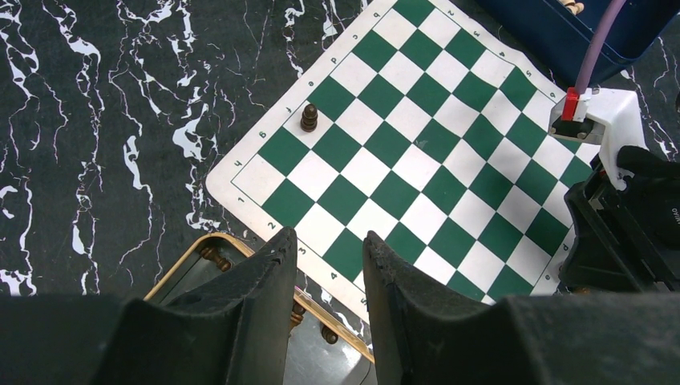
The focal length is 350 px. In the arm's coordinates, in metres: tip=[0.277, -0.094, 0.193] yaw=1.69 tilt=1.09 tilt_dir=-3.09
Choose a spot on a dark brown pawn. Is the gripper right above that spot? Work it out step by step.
Dark brown pawn: pixel (310, 115)
Where the gripper would land: (306, 253)
Error right in the picture ~ 0.000 m
Error up in the picture ~ 0.121 m
Picture right, in the arm's axes = (cos(yaw), sin(yaw)) = (cos(1.69), sin(1.69)) = (-0.119, 0.993)
Picture up, in the arm's axes = (-sin(yaw), cos(yaw)) = (-0.993, -0.119)
Move = error right * picture right + error up * picture up = 0.000 * (-0.119, 0.993) + 0.121 * (-0.993, -0.119) = (-0.120, -0.014) m
Target = tip + move = (0.277, -0.094) + (-0.120, -0.014) = (0.157, -0.108) m
Distance to move = sqrt((-0.120)**2 + (-0.014)**2) = 0.121 m
Lined up (within 0.02 m)? 0.121 >= 0.02, so no
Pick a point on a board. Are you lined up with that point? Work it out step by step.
Board: pixel (431, 164)
Where the gripper would land: (306, 253)
Error right in the picture ~ 0.124 m
Error up in the picture ~ 0.089 m
Picture right, in the arm's axes = (cos(yaw), sin(yaw)) = (cos(1.69), sin(1.69)) = (-0.119, 0.993)
Picture up, in the arm's axes = (-sin(yaw), cos(yaw)) = (-0.993, -0.119)
Move = error right * picture right + error up * picture up = 0.124 * (-0.119, 0.993) + 0.089 * (-0.993, -0.119) = (-0.103, 0.113) m
Target = tip + move = (0.277, -0.094) + (-0.103, 0.113) = (0.174, 0.019) m
Distance to move = sqrt((-0.103)**2 + 0.113**2) = 0.153 m
Lined up (within 0.02 m)? 0.153 >= 0.02, so no
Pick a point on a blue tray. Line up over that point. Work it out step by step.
Blue tray: pixel (553, 32)
Where the gripper would land: (306, 253)
Error right in the picture ~ 0.252 m
Error up in the picture ~ 0.227 m
Picture right, in the arm's axes = (cos(yaw), sin(yaw)) = (cos(1.69), sin(1.69)) = (-0.119, 0.993)
Picture up, in the arm's axes = (-sin(yaw), cos(yaw)) = (-0.993, -0.119)
Move = error right * picture right + error up * picture up = 0.252 * (-0.119, 0.993) + 0.227 * (-0.993, -0.119) = (-0.255, 0.223) m
Target = tip + move = (0.277, -0.094) + (-0.255, 0.223) = (0.022, 0.129) m
Distance to move = sqrt((-0.255)**2 + 0.223**2) = 0.339 m
Lined up already (within 0.02 m)? 0.339 >= 0.02, so no
